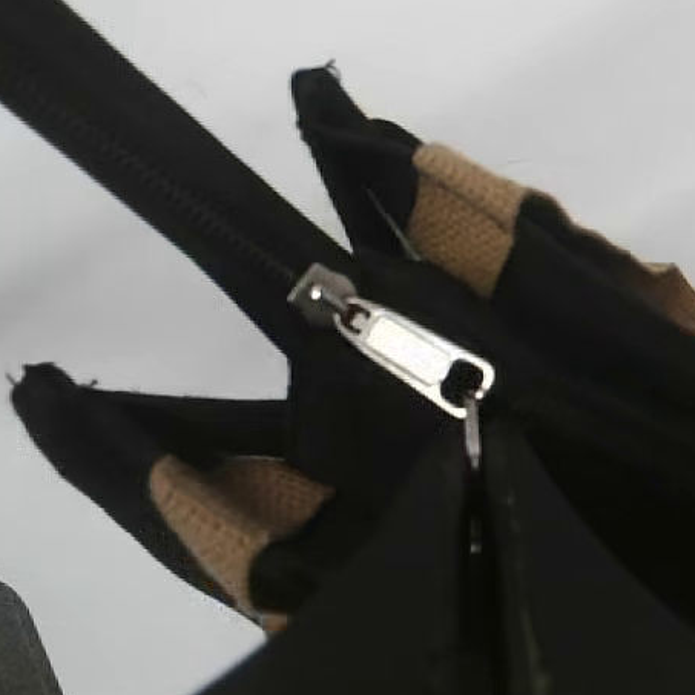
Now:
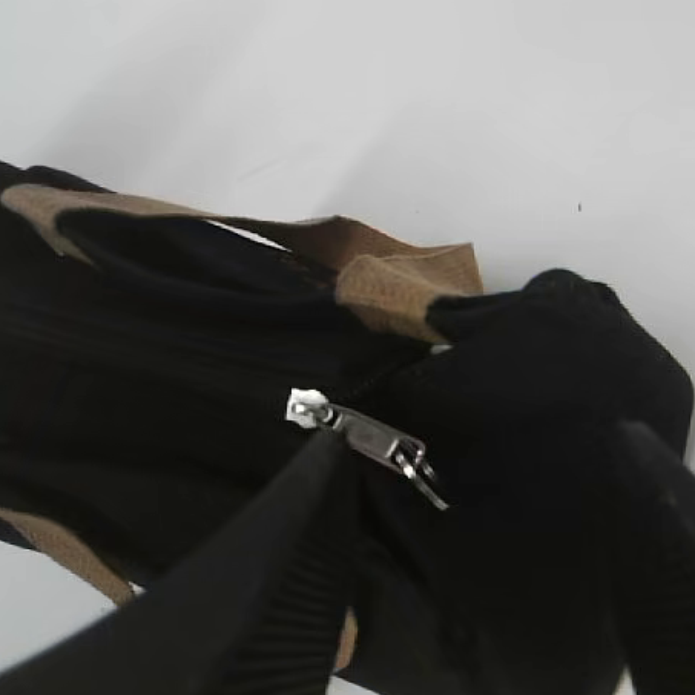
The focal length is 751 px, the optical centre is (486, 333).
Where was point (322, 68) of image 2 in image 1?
[578, 31]
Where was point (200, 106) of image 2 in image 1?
[425, 39]
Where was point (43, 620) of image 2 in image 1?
[118, 554]
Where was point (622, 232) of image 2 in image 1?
out of view
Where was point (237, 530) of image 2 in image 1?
on the gripper
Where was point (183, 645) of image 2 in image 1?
on the gripper
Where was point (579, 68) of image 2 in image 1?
out of view
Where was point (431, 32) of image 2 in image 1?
out of view
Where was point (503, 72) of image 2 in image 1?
out of view
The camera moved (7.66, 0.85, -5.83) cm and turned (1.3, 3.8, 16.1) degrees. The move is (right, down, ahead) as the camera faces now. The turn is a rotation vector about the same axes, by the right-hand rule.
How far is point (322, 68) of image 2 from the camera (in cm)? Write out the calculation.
Same point in image 1: (578, 31)
Lens distortion: small
Corrected for the turn = (578, 31) rotated by (-1.3, -3.8, -16.1) degrees = (444, 44)
Disparity in x = 444 - 322 = 122 px
Pixels from centre = 444 - 486 = -42 px
Depth = (focal length · move right - pixels from centre · move ahead) / disparity = (751 · 7.66 - (-42) · (-5.83)) / 122 = (5752.66 - 244.86) / 122 = 5507.8 / 122 = 45.1 cm
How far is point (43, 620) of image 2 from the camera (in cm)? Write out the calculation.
Same point in image 1: (118, 554)
Lens distortion: small
Corrected for the turn = (118, 554) rotated by (-1.3, -3.8, -16.1) degrees = (134, 685)
Disparity in x = 134 - 43 = 91 px
Pixels from centre = 134 - 486 = -352 px
Depth = (focal length · move right - pixels from centre · move ahead) / disparity = (751 · 7.66 - (-352) · (-5.83)) / 91 = (5752.66 - 2052.16) / 91 = 3700.5 / 91 = 40.7 cm
